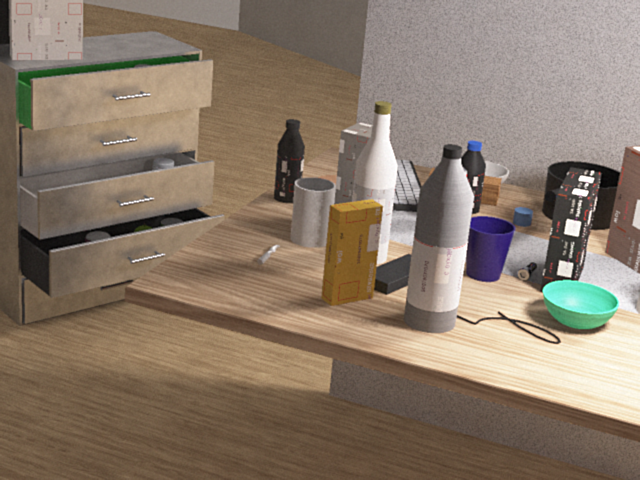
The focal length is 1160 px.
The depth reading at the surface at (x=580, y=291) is 2.1 m.
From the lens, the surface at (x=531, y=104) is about 2.8 m away.
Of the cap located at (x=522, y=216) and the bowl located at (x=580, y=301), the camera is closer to the bowl.
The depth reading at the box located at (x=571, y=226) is 2.1 m.
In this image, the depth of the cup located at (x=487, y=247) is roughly 2.1 m.
